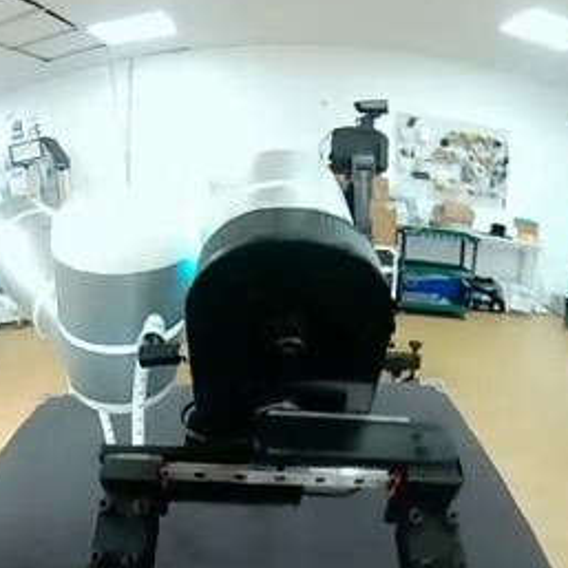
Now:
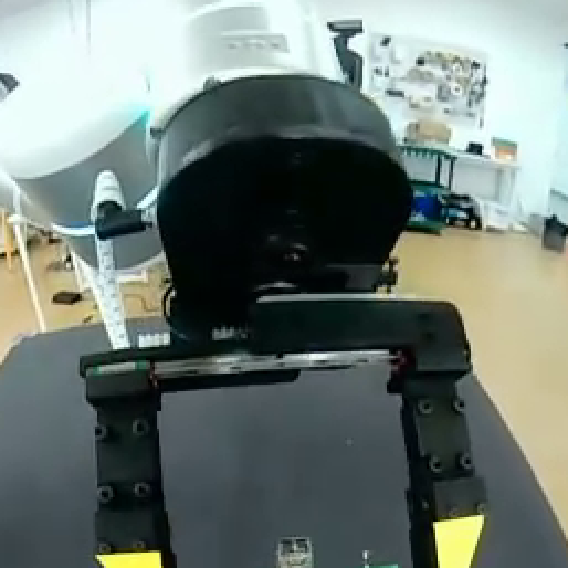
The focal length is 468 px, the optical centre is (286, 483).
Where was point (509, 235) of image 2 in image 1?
[531, 317]
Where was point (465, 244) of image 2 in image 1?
[488, 327]
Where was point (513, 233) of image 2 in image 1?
[535, 315]
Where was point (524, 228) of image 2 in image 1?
[546, 310]
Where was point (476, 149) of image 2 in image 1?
[499, 230]
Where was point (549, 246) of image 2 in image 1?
out of view
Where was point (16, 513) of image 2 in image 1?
[22, 562]
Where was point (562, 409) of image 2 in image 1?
out of view
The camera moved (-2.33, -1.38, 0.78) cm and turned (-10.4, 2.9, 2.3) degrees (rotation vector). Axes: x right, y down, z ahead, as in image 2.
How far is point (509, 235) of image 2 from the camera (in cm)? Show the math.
Match in image 1: (531, 317)
Lens distortion: too large to triangulate
Depth by eye ≈ 351.7 cm
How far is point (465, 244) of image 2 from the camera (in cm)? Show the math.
Match in image 1: (488, 327)
Lens distortion: too large to triangulate
Depth by eye ≈ 318.5 cm
